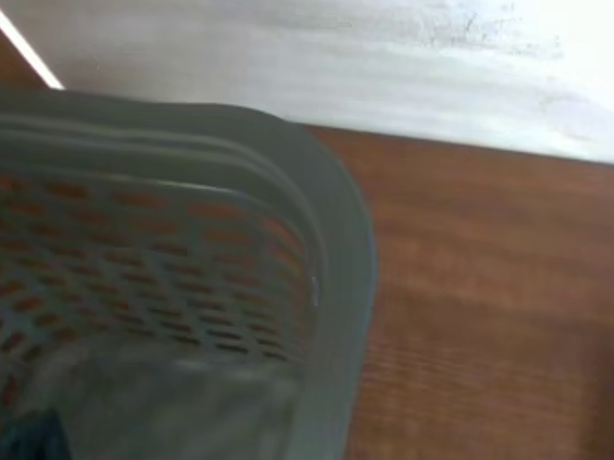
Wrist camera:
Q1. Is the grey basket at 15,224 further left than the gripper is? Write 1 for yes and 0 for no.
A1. 1

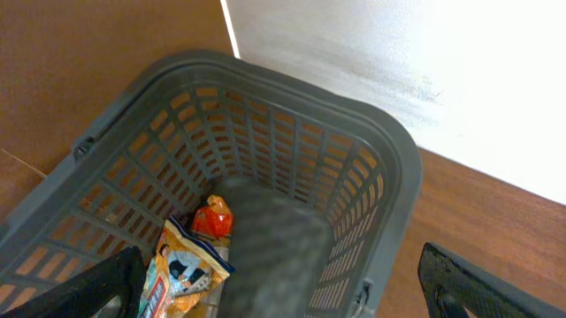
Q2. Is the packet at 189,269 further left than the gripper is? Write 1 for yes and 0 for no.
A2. 1

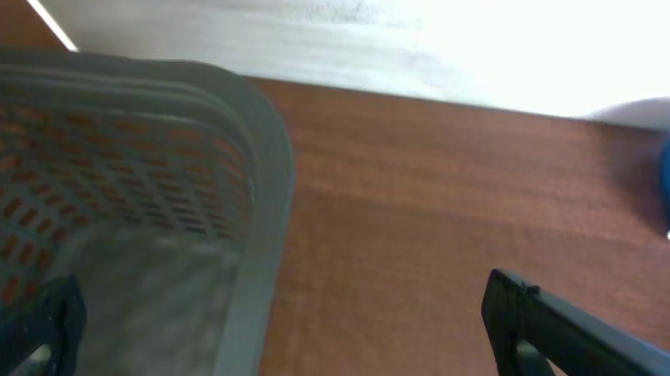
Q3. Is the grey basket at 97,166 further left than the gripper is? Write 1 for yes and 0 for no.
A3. 1

